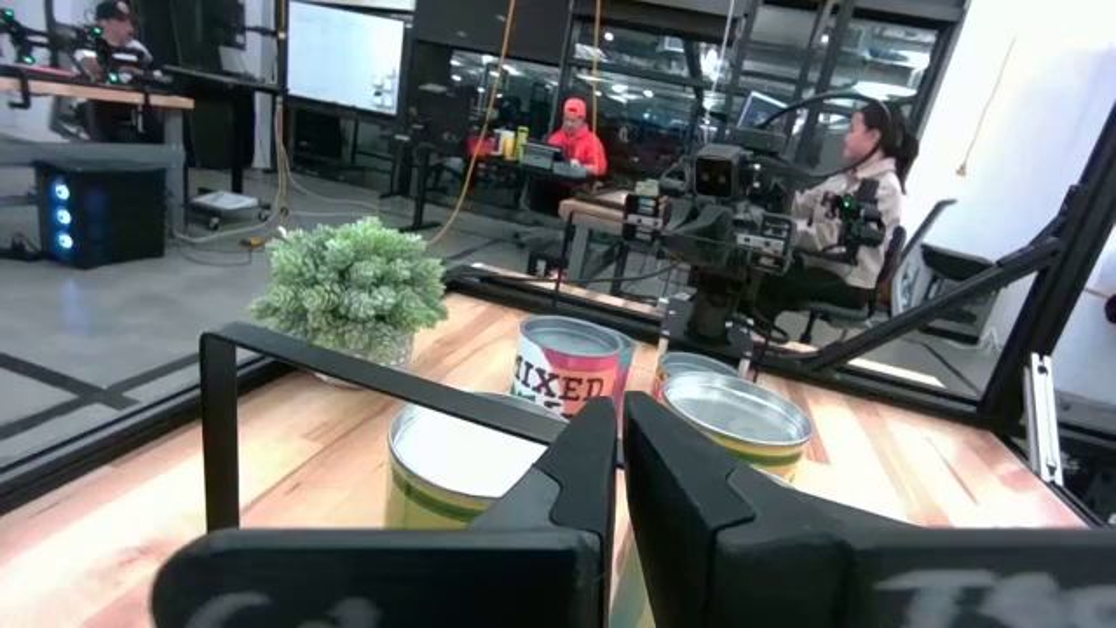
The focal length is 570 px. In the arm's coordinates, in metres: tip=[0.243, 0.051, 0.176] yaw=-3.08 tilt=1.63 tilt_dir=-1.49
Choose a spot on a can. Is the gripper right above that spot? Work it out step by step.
Can: pixel (567, 360)
Where the gripper would land: below the image
Error right in the image ~ -0.001 m
Error up in the image ~ 0.145 m
Image right, in the arm's axes = (cos(yaw), sin(yaw)) = (cos(-3.08), sin(-3.08)) = (-0.998, -0.062)
Image up, in the arm's axes = (-sin(yaw), cos(yaw)) = (0.062, -0.998)
Move = error right * image right + error up * image up = -0.001 * (-0.998, -0.062) + 0.145 * (0.062, -0.998) = (0.010, -0.145) m
New position = tip + move = (0.243, 0.051) + (0.010, -0.145) = (0.253, -0.094) m
Length of the move = sqrt(0.010**2 + (-0.145)**2) = 0.145 m
Lined up (within 0.02 m)? 0.145 >= 0.02, so no
